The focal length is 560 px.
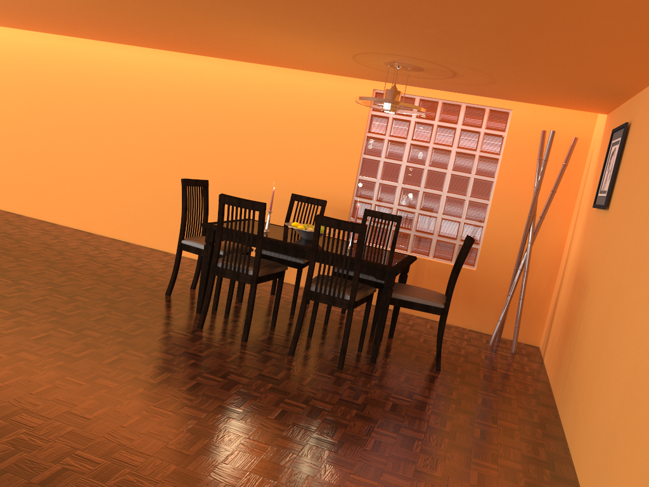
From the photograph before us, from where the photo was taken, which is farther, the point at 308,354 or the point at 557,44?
the point at 308,354

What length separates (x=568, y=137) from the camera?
4121 mm

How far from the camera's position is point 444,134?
173 inches

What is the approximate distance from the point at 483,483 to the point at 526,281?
2.12m

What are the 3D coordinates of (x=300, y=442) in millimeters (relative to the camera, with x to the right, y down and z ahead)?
(-93, 775, 2193)

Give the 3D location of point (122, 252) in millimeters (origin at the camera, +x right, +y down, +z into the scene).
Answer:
(-1740, 74, 4844)

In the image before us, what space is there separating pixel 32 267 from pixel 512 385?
3.24 m

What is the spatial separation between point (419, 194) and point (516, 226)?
774 millimetres

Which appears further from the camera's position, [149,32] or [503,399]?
[149,32]

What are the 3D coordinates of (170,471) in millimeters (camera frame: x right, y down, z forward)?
(-505, 748, 1846)

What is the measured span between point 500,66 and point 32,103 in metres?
4.58

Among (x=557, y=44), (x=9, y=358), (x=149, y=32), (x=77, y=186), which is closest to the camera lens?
(x=557, y=44)

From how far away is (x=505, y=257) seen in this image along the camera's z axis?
14.2 ft

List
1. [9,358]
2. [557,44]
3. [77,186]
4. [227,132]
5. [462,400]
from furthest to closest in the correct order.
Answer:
1. [77,186]
2. [227,132]
3. [462,400]
4. [9,358]
5. [557,44]

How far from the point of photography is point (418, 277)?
4.53 meters

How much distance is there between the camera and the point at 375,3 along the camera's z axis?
2.18 m

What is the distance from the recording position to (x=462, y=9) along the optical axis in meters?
2.05

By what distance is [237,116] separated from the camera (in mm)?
4861

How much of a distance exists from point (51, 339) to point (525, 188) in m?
3.33

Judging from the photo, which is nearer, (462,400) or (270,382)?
(270,382)

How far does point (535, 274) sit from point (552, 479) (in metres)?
2.22

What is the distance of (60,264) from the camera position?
161 inches

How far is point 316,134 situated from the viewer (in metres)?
4.67
